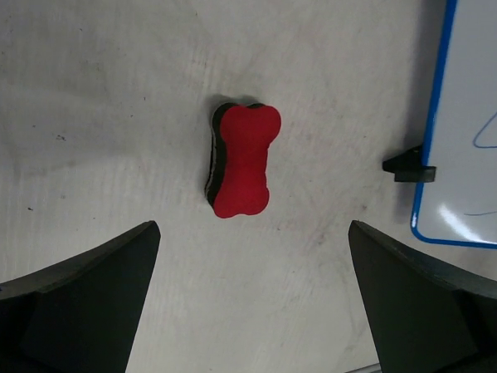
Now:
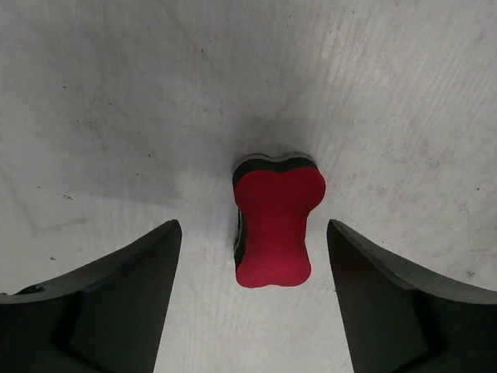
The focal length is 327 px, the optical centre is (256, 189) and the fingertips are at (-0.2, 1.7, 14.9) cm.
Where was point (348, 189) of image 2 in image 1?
[288, 135]
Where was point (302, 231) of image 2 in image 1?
[264, 162]
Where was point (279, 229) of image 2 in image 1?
[249, 159]
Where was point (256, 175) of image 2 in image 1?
[235, 110]
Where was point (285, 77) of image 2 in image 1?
[251, 42]
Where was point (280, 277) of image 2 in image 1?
[246, 207]
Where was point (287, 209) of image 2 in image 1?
[254, 142]
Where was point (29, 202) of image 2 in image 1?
[19, 143]
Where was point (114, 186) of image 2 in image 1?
[108, 127]
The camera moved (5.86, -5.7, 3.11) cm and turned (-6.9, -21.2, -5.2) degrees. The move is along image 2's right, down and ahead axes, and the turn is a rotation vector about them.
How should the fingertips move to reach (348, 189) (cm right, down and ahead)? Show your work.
In image 1: (288, 135)
Lens distortion: small
Corrected for the turn = (288, 135) rotated by (6.9, 21.2, 5.2) degrees = (432, 94)
Disparity in y = 94 - 189 = -95 px
Pixels from centre = 94 - 189 = -95 px
Depth = (focal length · move down - pixels from centre · move ahead) / disparity = (327 · (-5.7) - (-95) · 3.11) / (-95) = (-1863.9 - (-295.45)) / (-95) = -1568.45 / (-95) = 16.5 cm
Right of the camera = (x - centre x) · depth / focal length = (348 - 256) · 16.5 / 327 = 4.6 cm
Down from the camera = (y - centre y) · depth / focal length = (189 - 189) · 16.5 / 327 = 0.0 cm
From the fingertips = (right, down, depth) - fingertips = (4.6, 0.0, 16.5) - (-0.2, 1.7, 14.9) = (4.8, -1.7, 1.6) cm
If I closed now, would that point be between the fingertips? no
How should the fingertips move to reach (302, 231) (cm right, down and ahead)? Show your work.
In image 1: (264, 162)
Lens distortion: small
Corrected for the turn = (264, 162) rotated by (6.9, 21.2, 5.2) degrees = (398, 124)
Disparity in y = 124 - 231 = -107 px
Pixels from centre = 124 - 189 = -65 px
Depth = (focal length · move down - pixels from centre · move ahead) / disparity = (327 · (-5.7) - (-65) · 3.11) / (-107) = (-1863.9 - (-202.15)) / (-107) = -1661.75 / (-107) = 15.5 cm
Right of the camera = (x - centre x) · depth / focal length = (302 - 256) · 15.5 / 327 = 2.2 cm
Down from the camera = (y - centre y) · depth / focal length = (231 - 189) · 15.5 / 327 = 2.0 cm
From the fingertips = (right, down, depth) - fingertips = (2.2, 2.0, 15.5) - (-0.2, 1.7, 14.9) = (2.4, 0.3, 0.6) cm
If I closed now, would that point be between the fingertips? maybe
